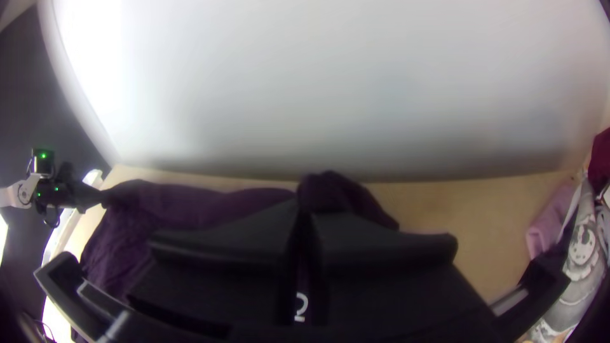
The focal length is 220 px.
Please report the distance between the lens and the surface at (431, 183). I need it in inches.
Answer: 9.8 in
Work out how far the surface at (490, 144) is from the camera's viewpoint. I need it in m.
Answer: 0.296 m
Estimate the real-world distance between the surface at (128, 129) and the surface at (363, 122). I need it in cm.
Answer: 79.7 cm
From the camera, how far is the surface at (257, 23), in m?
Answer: 0.274 m
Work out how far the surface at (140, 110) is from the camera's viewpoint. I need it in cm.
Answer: 50.3 cm
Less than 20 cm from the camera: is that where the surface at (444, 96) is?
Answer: no
